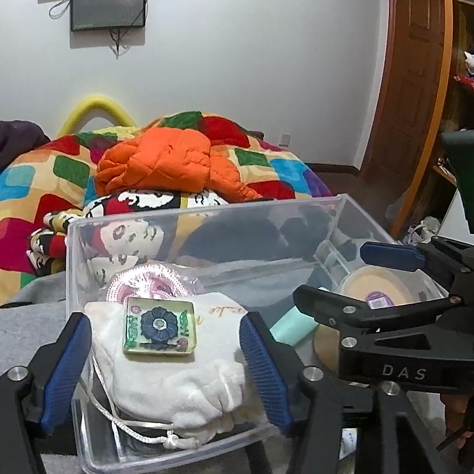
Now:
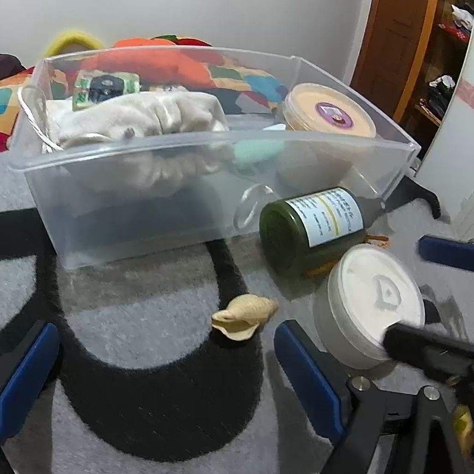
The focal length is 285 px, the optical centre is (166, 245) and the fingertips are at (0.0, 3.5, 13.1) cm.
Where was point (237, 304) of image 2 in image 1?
out of view
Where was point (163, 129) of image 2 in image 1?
[224, 412]
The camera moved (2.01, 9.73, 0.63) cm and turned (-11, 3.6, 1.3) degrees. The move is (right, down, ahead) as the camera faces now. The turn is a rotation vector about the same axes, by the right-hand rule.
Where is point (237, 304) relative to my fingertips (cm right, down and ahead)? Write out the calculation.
Match in image 1: out of view, so can't triangulate
Depth ≈ 12.5 cm
Right of the camera = (x - centre x) * depth / focal length = (237 - 166) * 12.5 / 285 = 3.1 cm
Down from the camera = (y - centre y) * depth / focal length = (304 - 245) * 12.5 / 285 = 2.6 cm
Offset = (right, down, depth) - fingertips = (3.1, 2.6, 12.5) - (0.0, 3.5, 13.1) = (3.1, -0.9, -0.6) cm
Is that point where the fingertips would close? maybe
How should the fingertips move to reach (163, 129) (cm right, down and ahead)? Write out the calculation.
Match in image 1: (224, 412)
Lens distortion: too large to triangulate
Depth ≈ 11.3 cm
Right of the camera ≈ -0.1 cm
Down from the camera ≈ -4.9 cm
Offset = (right, down, depth) - fingertips = (-0.1, -4.9, 11.3) - (0.0, 3.5, 13.1) = (-0.1, -8.4, -1.8) cm
Is that point where the fingertips would close? no
